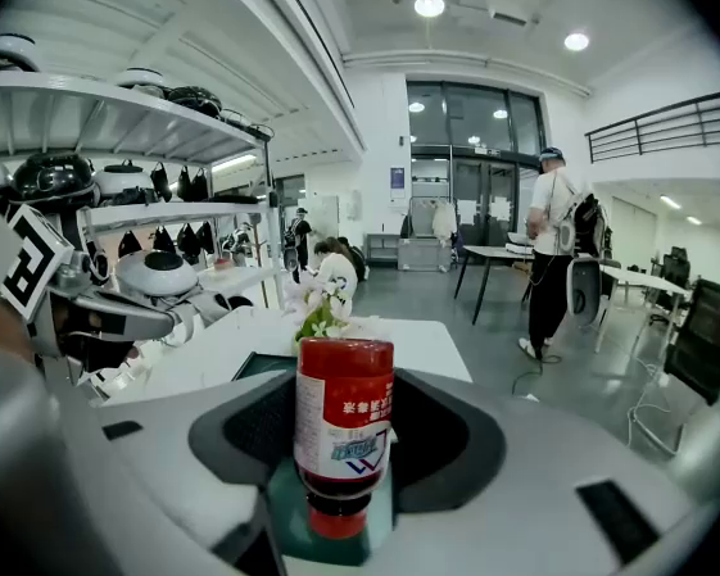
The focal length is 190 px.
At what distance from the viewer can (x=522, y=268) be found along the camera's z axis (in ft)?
12.569

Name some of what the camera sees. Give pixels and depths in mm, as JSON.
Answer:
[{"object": "box", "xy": [258, 364], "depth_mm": 284}, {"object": "bottle", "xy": [344, 425], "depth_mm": 69}]

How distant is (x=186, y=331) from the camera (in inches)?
23.37

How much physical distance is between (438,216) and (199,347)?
14.546 ft

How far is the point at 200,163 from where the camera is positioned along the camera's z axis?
1.031 m

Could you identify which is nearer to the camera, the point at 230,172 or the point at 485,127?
the point at 485,127

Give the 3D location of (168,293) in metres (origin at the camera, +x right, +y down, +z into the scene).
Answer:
(-0.761, 0.029, 0.574)

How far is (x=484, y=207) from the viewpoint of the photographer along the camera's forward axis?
389.2 centimetres

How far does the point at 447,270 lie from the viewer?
3.963m

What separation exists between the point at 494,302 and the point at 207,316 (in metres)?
3.104

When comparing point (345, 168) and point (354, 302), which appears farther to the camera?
point (345, 168)

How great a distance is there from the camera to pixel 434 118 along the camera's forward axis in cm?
341.9

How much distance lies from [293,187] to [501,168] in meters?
5.091

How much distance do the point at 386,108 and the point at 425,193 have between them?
2.123 meters

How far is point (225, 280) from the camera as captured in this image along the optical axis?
3.303 ft

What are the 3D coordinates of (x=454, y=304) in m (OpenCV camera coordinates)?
(1.257, 0.226, 2.455)

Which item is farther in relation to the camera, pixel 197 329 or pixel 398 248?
pixel 398 248

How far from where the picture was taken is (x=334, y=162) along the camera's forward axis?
12.802 feet
